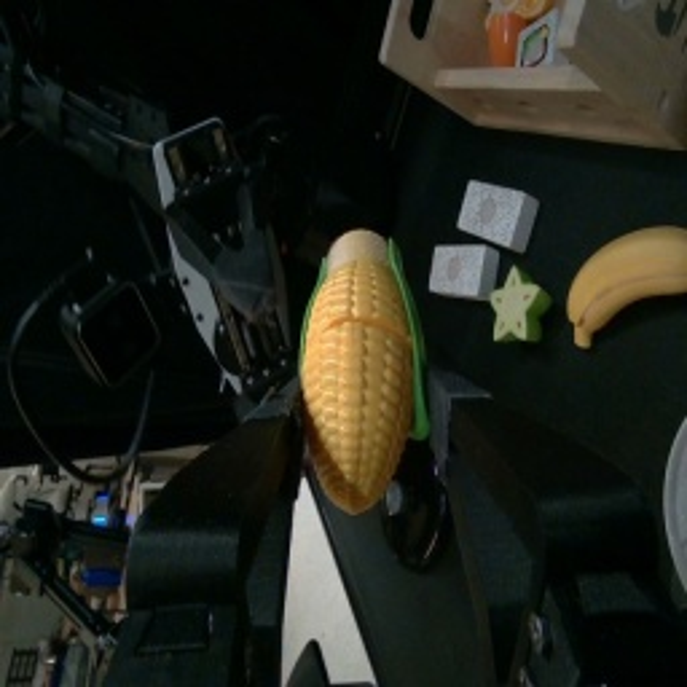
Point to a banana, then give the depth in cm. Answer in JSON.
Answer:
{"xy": [631, 269], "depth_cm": 26.7}

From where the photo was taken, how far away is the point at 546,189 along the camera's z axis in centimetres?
36.4

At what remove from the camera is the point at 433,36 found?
1.242 ft

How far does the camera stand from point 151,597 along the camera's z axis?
70 mm

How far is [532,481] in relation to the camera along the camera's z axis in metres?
0.079

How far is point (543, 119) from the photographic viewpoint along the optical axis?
342 mm

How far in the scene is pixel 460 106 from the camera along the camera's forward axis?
0.401 meters

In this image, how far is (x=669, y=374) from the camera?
0.264 metres

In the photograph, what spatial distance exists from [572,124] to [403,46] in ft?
0.492

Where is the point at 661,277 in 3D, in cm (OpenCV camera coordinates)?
(19.3, -2.9, 25.5)

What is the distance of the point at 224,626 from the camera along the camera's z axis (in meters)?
0.069

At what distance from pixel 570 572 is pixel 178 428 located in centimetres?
82.9

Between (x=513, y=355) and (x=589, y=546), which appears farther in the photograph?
(x=513, y=355)

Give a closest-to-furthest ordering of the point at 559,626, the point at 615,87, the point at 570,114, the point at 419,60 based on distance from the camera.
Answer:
the point at 559,626 < the point at 615,87 < the point at 570,114 < the point at 419,60

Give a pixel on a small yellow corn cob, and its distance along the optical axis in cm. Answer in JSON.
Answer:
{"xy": [358, 350], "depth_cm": 12.9}

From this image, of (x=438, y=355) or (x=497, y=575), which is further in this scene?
(x=438, y=355)

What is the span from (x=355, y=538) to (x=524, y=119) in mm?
427

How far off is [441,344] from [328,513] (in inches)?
11.68

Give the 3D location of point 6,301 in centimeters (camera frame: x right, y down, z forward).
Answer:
(-48.2, -4.3, 59.2)
